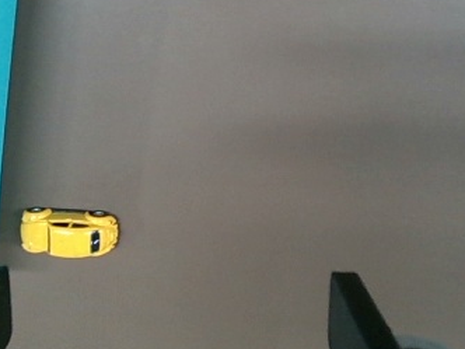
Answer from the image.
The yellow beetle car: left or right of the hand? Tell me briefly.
Left, that's it.
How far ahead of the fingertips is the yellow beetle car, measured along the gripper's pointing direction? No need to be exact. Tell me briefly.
Something like 16 inches.
